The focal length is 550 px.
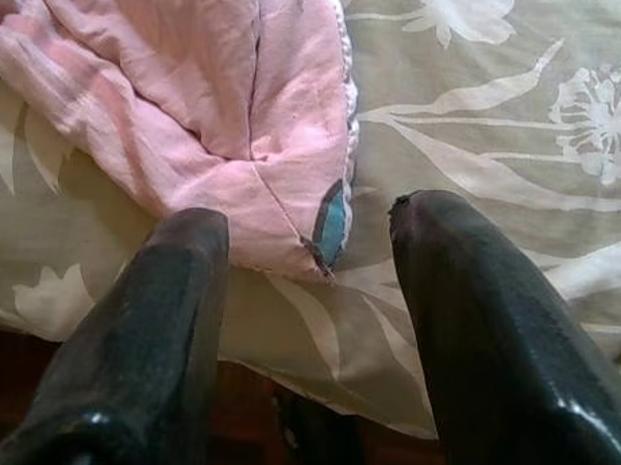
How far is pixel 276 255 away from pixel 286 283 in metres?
0.031

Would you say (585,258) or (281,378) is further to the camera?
(281,378)

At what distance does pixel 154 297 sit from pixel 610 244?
8.79 inches

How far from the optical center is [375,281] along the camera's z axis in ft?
0.782

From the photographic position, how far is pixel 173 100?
22.3 centimetres

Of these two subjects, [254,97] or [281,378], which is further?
[281,378]

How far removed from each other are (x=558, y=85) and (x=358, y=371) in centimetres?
15.9

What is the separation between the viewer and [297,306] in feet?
0.806

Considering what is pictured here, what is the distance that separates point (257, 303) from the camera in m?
0.247

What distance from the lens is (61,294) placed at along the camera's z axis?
254mm

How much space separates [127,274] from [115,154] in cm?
16.3

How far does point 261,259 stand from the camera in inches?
8.42

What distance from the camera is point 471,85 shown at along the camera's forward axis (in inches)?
9.52

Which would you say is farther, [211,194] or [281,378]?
[281,378]

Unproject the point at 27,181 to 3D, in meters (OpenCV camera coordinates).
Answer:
(-0.129, -0.023, 0.238)

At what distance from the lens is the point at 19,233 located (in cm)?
24.4

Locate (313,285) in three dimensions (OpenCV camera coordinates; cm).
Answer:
(0.1, 2.3, 24.1)

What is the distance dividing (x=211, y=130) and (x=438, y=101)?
0.336 feet

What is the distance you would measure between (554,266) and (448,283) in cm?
17.9

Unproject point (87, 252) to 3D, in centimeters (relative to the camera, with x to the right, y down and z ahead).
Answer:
(-10.3, 0.9, 24.5)

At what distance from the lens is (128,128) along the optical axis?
0.217 m
